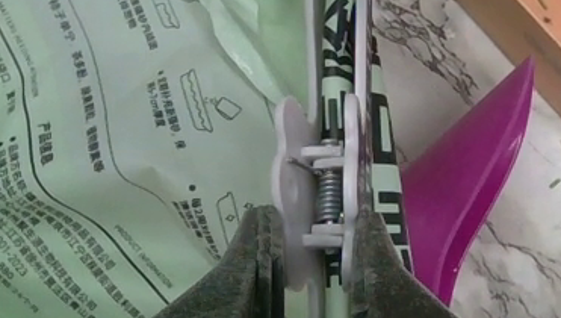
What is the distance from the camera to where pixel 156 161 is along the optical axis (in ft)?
0.666

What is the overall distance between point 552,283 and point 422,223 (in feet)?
0.273

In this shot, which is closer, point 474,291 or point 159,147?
point 159,147

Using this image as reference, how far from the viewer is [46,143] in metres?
0.215

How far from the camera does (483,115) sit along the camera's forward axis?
26.6cm

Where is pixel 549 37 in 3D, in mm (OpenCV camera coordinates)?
(118, -53, 276)

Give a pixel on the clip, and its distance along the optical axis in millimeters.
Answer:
[316, 155], 158 millimeters

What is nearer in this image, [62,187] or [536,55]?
[62,187]

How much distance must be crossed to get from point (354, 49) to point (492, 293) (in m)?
0.165

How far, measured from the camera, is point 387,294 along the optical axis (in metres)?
0.094

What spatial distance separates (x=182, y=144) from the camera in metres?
0.205

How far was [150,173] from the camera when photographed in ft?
0.663

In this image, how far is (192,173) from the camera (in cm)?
20.1

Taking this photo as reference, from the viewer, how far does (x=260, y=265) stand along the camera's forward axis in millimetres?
108

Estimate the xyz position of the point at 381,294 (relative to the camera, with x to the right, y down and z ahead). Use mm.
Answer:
(15, 19, 94)

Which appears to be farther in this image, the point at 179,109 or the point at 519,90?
the point at 519,90

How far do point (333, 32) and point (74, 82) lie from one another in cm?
9.3
